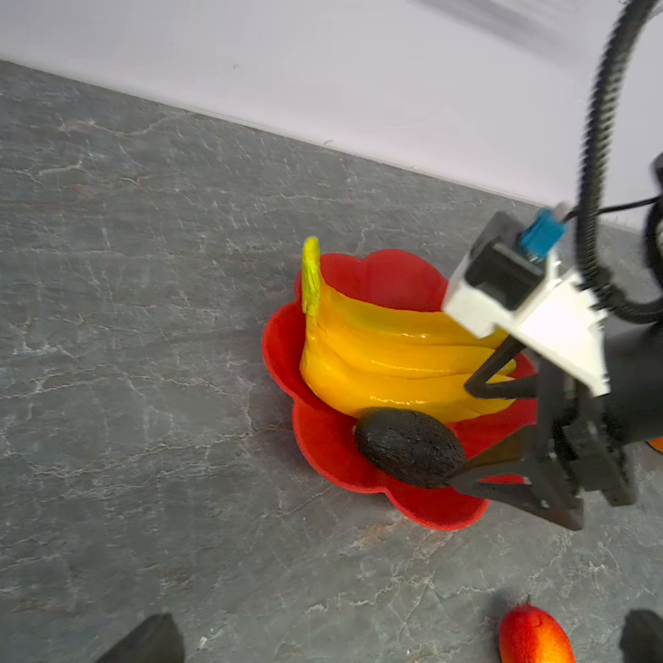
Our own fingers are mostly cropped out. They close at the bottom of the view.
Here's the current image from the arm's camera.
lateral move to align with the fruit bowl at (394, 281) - 0.011 m to the right
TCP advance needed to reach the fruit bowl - 0.375 m
